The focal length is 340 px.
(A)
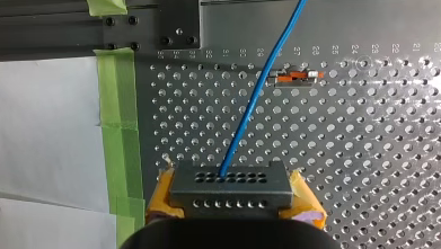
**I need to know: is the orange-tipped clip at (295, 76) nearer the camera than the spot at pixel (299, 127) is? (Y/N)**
Y

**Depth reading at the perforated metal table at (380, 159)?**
~37.4 cm

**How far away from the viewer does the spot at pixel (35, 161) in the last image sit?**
~47.8 cm

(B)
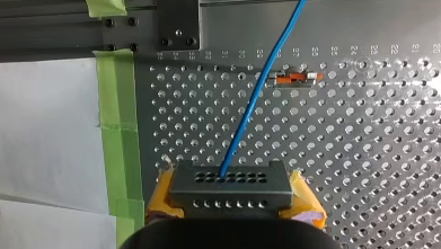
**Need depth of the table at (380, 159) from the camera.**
~37.4 cm

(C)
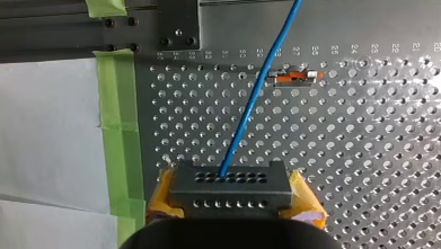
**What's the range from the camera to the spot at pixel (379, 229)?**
~38.5 cm

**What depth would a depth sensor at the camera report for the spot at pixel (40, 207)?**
~48.8 cm

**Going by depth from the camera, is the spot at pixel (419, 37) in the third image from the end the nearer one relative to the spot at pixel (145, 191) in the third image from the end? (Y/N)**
Y

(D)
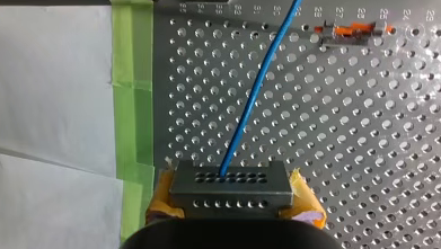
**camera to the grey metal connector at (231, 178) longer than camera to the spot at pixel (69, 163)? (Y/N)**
N

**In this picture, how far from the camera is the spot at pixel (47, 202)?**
~47.7 cm

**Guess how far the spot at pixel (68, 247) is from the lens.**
~49.0 cm

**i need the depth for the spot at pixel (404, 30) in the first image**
~34.9 cm

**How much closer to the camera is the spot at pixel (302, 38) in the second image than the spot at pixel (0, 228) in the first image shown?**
14.2 cm

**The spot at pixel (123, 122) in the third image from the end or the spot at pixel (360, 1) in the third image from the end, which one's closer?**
the spot at pixel (360, 1) in the third image from the end

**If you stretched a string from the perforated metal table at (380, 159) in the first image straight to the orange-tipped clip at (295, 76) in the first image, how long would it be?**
~20.7 cm

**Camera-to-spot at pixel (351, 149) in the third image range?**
~37.8 cm

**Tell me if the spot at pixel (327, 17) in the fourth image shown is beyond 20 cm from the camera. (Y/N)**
Y

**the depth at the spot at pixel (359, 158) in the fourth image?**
~35.6 cm

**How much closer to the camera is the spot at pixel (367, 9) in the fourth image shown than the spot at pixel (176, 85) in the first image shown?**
8.8 cm

